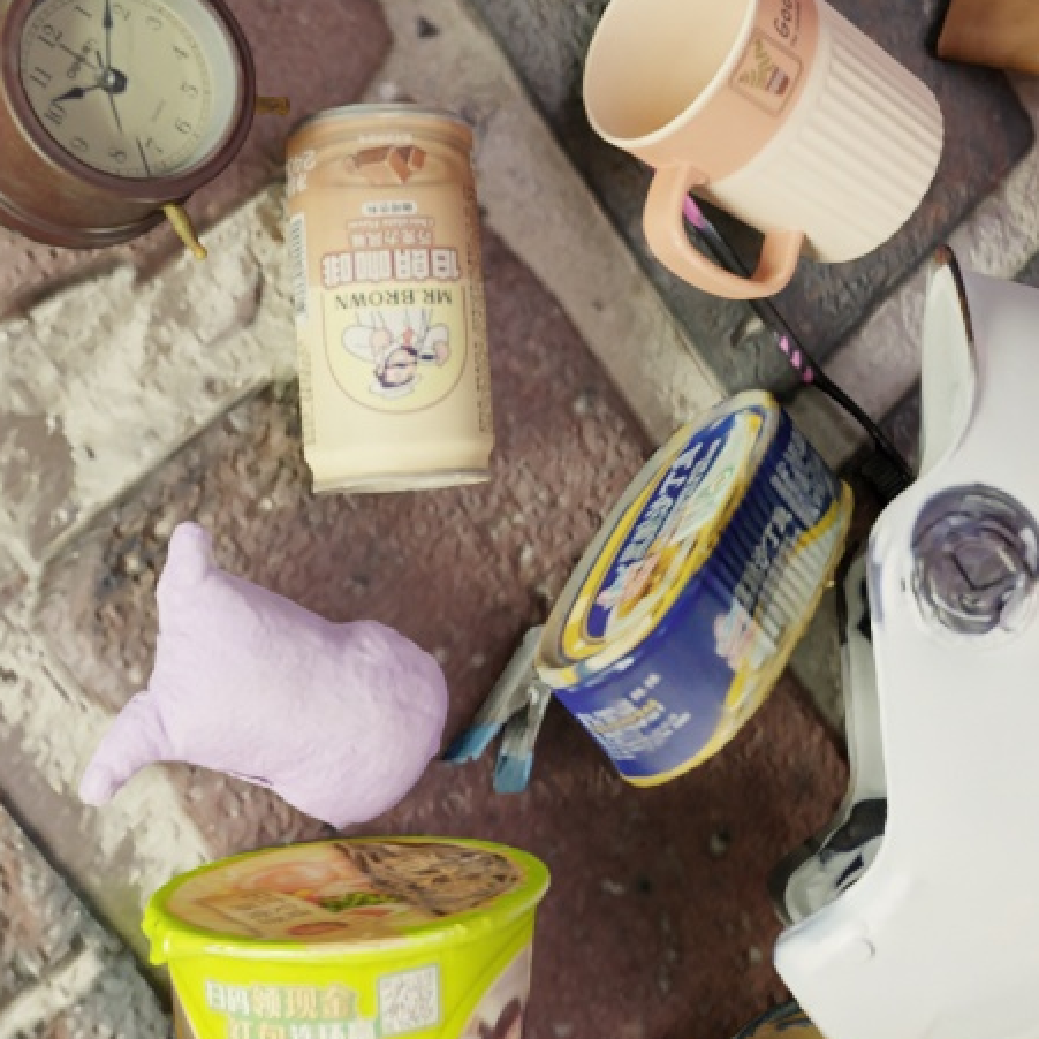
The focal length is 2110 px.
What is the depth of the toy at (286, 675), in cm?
62.9
